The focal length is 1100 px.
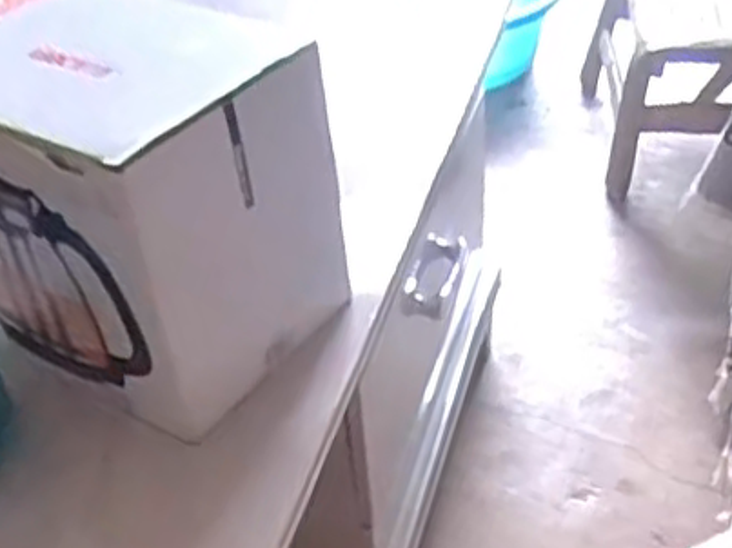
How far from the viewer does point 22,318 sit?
27.54 inches

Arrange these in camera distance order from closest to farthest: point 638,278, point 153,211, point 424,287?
point 153,211, point 424,287, point 638,278

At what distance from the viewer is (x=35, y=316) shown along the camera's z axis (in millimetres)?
685

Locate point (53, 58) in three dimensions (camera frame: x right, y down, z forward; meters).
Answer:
(-0.183, -0.126, 0.650)

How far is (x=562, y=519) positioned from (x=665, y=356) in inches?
11.02

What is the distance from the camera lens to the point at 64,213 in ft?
1.95

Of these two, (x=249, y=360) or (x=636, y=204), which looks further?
(x=636, y=204)

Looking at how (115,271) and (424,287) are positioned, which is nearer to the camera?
(115,271)

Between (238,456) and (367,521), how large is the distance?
338mm

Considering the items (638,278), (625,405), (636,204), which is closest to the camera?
(625,405)

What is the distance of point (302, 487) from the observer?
669 millimetres

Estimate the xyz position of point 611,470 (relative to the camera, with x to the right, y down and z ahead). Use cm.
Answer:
(28.2, 22.6, 124.5)

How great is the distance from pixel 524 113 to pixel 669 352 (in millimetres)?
828

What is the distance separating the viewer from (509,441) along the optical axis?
128.8cm

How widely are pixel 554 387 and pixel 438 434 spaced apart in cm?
18.6

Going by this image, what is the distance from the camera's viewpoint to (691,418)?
1290mm

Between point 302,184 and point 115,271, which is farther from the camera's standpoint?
point 302,184

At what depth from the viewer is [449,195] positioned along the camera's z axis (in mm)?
1582

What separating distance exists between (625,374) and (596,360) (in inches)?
1.66

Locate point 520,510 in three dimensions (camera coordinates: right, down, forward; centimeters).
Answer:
(17.3, 26.6, 121.8)

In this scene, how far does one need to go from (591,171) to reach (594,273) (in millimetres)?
274

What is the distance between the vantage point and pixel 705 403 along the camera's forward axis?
1297 mm

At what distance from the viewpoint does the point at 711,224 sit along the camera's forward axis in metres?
1.42
